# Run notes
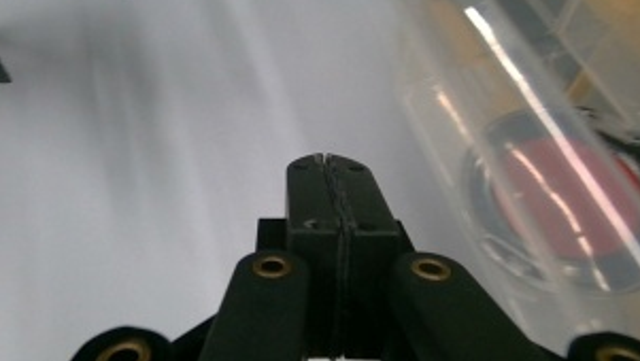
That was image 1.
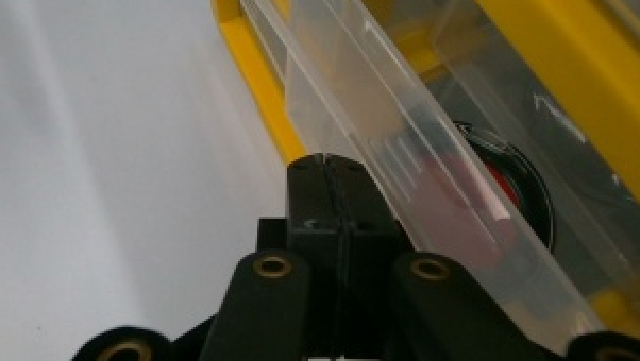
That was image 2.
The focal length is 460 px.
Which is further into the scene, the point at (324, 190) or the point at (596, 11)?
the point at (324, 190)
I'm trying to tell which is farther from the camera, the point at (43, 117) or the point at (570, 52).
the point at (43, 117)
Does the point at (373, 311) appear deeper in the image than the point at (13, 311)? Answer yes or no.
no
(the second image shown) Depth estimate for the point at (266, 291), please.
6.9 centimeters
